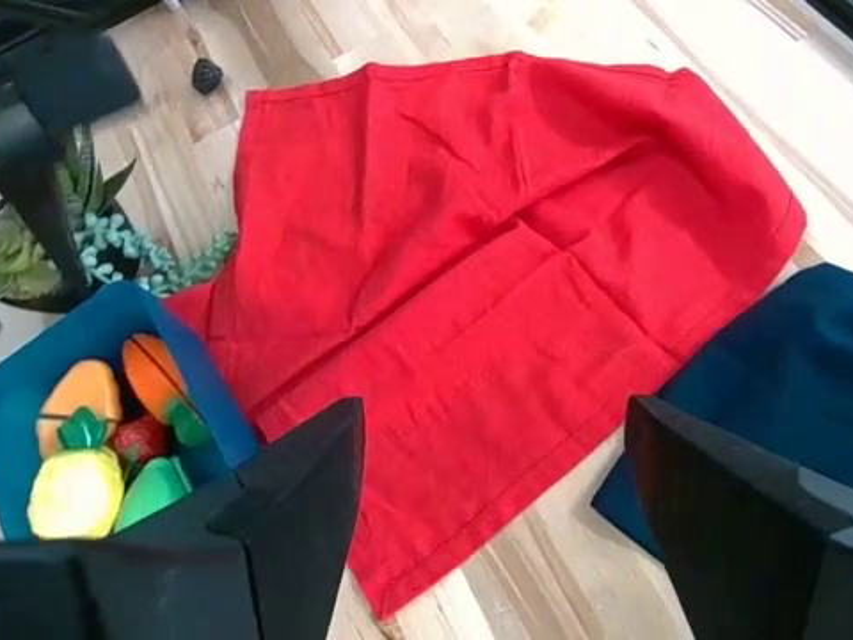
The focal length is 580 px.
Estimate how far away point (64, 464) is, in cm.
31.7
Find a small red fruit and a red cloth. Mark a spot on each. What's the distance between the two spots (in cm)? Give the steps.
Small red fruit: at (139, 441), depth ≈ 34.8 cm
Red cloth: at (521, 216), depth ≈ 38.4 cm
Gap across the image ≈ 27.6 cm
Depth gap = 38.4 − 34.8 = 3.6 cm
Total distance = √(gap across the image² + depth gap²) = √(27.6² + 3.6²) = 27.8 cm
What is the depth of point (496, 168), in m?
0.402
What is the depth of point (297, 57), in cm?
48.4
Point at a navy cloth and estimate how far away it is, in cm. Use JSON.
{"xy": [841, 376], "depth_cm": 30.3}
